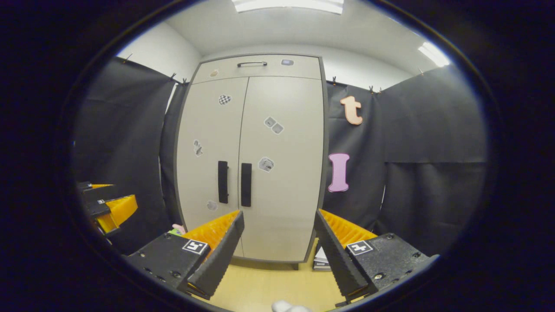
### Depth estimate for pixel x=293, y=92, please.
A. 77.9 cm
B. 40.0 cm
B.

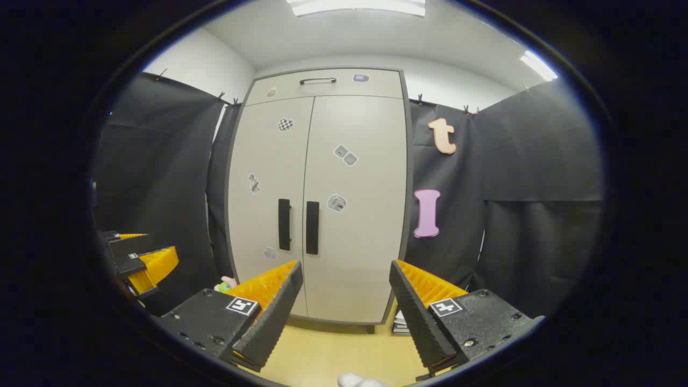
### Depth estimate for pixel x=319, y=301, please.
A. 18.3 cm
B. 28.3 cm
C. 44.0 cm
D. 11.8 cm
C.

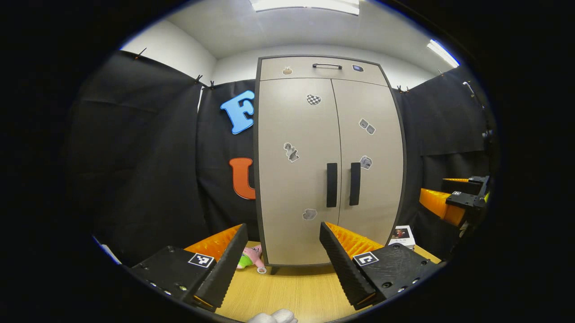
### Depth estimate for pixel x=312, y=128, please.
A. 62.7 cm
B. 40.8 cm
B.

